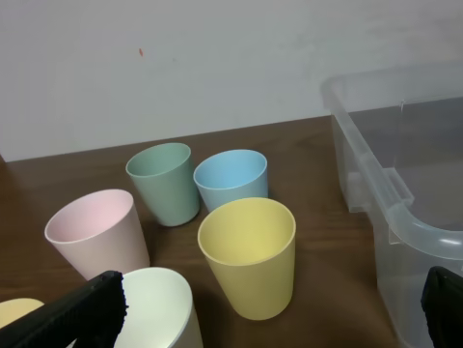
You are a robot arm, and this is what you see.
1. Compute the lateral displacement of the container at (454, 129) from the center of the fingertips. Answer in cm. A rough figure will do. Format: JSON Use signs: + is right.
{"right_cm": 24}
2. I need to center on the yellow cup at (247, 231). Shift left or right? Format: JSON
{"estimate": "left"}
